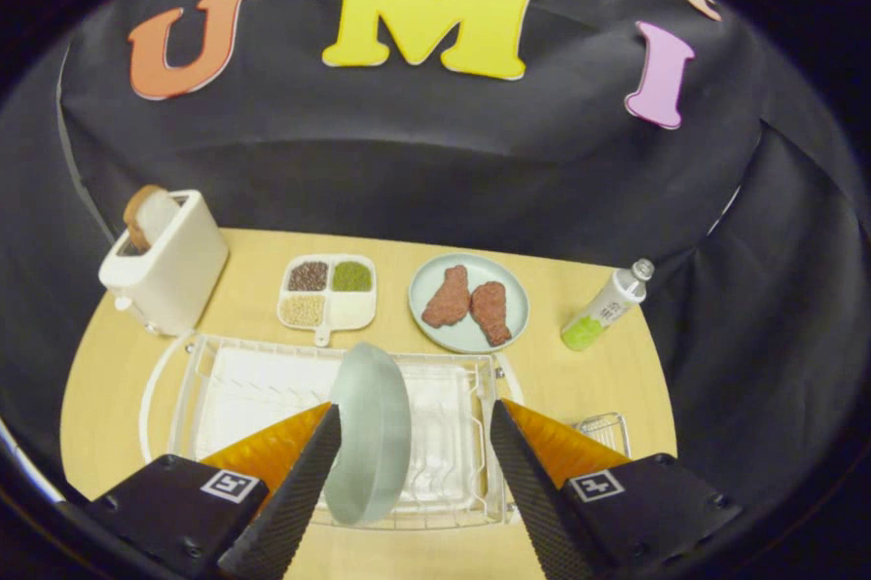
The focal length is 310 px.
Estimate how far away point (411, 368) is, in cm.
43.3
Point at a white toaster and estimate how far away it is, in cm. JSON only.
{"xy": [161, 281], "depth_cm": 31.9}
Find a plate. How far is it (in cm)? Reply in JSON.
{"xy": [459, 338], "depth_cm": 46.9}
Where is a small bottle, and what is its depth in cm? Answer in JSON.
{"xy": [624, 291], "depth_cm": 34.9}
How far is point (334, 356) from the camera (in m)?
0.418
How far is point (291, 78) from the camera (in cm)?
39.4
